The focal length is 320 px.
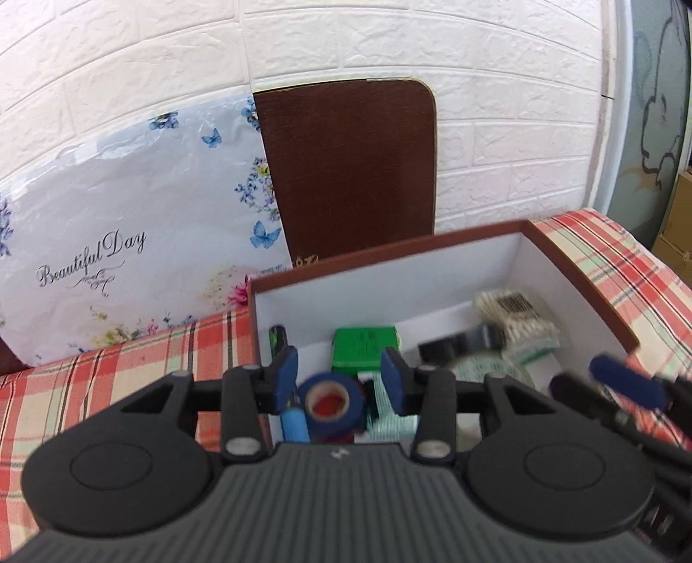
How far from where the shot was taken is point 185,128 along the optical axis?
0.262 metres

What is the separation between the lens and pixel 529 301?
28.0 cm

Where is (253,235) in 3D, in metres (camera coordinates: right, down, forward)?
(-0.093, -0.048, 0.350)

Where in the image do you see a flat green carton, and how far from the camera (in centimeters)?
(366, 348), 28.6 centimeters

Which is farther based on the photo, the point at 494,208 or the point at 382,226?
the point at 494,208

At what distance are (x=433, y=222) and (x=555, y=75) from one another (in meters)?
0.357

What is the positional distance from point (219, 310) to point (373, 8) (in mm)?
404

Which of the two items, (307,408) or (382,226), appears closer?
(307,408)

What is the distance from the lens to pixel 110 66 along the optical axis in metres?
0.206

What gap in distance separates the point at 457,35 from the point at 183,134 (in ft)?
1.130

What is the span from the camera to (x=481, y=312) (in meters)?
0.288

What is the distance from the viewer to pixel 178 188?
29.1cm

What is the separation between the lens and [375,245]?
413 mm

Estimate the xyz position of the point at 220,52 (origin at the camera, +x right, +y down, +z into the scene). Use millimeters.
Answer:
(-115, -222, 245)

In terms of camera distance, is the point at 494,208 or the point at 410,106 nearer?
the point at 410,106

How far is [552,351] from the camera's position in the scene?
0.886ft

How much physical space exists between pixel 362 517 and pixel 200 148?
1.048 ft

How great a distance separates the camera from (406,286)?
0.303 m
